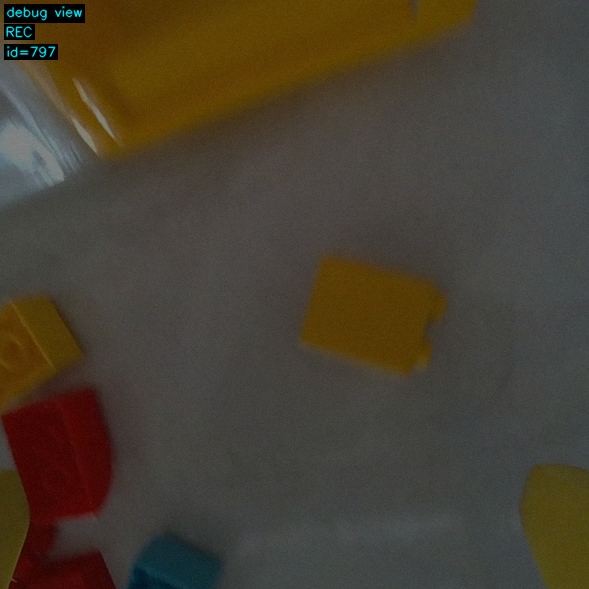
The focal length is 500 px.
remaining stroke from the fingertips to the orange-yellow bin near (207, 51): 3.6in
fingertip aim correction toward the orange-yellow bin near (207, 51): 0.7in to the left and 3.0in up
